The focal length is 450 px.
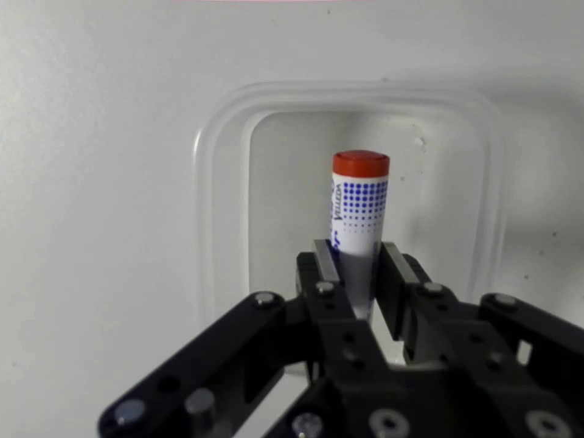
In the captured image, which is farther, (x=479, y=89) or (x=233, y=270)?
(x=233, y=270)

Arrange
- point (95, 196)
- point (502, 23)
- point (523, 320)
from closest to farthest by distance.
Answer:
point (523, 320) < point (502, 23) < point (95, 196)

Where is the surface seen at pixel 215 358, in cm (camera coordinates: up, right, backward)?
(-3.1, -1.7, -9.8)

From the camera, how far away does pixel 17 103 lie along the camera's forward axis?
0.207 m

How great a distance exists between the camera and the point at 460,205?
8.61 inches

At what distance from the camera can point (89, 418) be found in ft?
0.861

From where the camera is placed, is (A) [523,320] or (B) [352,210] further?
(B) [352,210]

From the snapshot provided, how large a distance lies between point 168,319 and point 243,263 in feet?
0.176

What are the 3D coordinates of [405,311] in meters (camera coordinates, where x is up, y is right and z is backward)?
(-0.028, 0.035, -0.138)

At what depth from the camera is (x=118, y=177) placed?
0.217m

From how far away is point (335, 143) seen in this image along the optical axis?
8.27 inches

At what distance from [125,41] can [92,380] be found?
18.6 cm

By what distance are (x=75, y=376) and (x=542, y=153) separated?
0.897 ft

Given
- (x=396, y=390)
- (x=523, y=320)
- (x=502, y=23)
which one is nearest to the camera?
(x=396, y=390)

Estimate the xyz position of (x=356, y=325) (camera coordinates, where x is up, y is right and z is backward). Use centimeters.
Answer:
(-2.5, 1.5, -10.5)

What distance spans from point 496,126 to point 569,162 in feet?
0.130

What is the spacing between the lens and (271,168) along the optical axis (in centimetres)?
21.4

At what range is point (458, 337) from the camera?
10.0 cm

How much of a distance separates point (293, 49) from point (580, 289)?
0.613 feet

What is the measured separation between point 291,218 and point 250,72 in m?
0.071

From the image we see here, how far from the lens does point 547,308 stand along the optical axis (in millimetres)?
235

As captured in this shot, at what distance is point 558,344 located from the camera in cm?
10.6

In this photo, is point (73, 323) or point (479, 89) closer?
point (479, 89)
